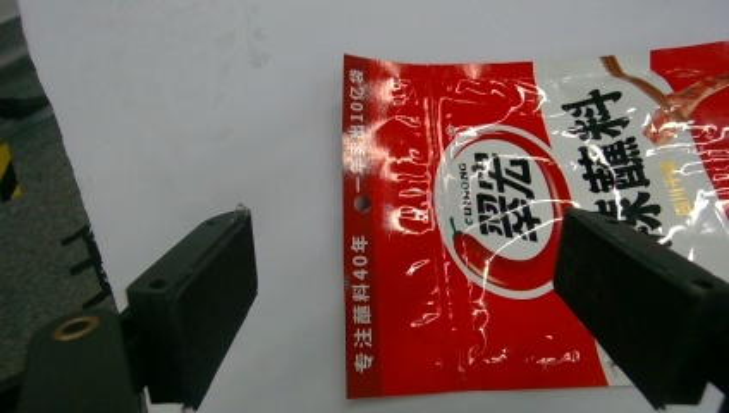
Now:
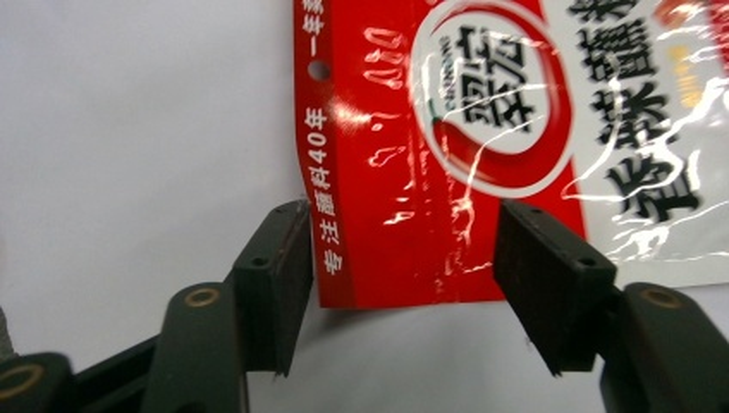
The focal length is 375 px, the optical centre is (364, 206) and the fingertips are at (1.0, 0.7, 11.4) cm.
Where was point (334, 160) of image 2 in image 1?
[373, 276]
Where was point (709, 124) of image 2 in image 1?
[700, 231]
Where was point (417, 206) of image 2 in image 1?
[441, 308]
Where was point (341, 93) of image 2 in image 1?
[379, 217]
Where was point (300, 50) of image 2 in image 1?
[347, 188]
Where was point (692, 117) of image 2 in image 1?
[684, 225]
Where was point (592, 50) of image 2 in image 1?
[591, 165]
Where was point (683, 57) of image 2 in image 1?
[673, 170]
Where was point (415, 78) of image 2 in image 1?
[438, 199]
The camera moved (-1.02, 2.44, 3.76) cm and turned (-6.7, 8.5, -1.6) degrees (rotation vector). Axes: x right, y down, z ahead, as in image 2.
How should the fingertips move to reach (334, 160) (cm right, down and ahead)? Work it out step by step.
Match in image 1: (373, 276)
Lens distortion: small
Corrected for the turn = (373, 276) rotated by (6.7, -8.5, 1.6) degrees = (316, 231)
Parallax in y = 231 − 160 = 71 px
Pixels from centre = 231 − 206 = 25 px
Depth = (focal length × move down − pixels from centre × move ahead) / parallax = (375 × 2.44 − 25 × 3.76) / 71 = (915 − 94) / 71 = 821 / 71 = 11.6 cm
Right of the camera = (x − centre x) × depth / focal length = (334 − 364) × 11.6 / 375 = -0.9 cm
Down from the camera = (y − centre y) × depth / focal length = (160 − 206) × 11.6 / 375 = -1.4 cm
Offset = (right, down, depth) − fingertips = (-0.9, -1.4, 11.6) − (1.0, 0.7, 11.4) = (-1.9, -2.1, 0.2) cm
Between the fingers? no
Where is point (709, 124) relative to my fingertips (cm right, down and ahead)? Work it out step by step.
Match in image 1: (700, 231)
Lens distortion: small
Corrected for the turn = (700, 231) rotated by (6.7, -8.5, 1.6) degrees = (610, 194)
Parallax in x = 610 − 709 = -99 px
Pixels from centre = 610 − 364 = 246 px
Depth = (focal length × move right − pixels from centre × move ahead) / parallax = (375 × (-1.02) − 246 × 3.76) / (-99) = (-382.5 − 924.96) / (-99) = -1307.46 / (-99) = 13.2 cm
Right of the camera ≈ 12.3 cm
Down from the camera ≈ -2.9 cm
Offset = (right, down, depth) − fingertips = (12.3, -2.9, 13.2) − (1.0, 0.7, 11.4) = (11.3, -3.6, 1.8) cm
Between the fingers? no
